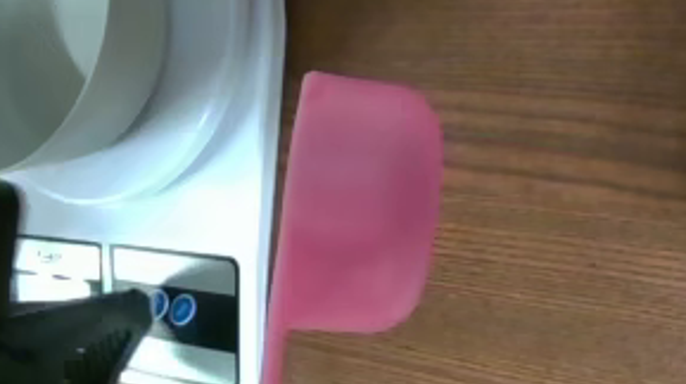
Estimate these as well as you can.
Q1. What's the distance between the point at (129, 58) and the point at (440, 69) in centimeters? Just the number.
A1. 11.3

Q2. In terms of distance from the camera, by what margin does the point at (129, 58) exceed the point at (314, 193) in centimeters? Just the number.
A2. 15.9

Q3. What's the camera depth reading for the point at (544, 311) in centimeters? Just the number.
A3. 26.8

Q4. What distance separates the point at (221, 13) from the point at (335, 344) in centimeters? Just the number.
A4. 13.5

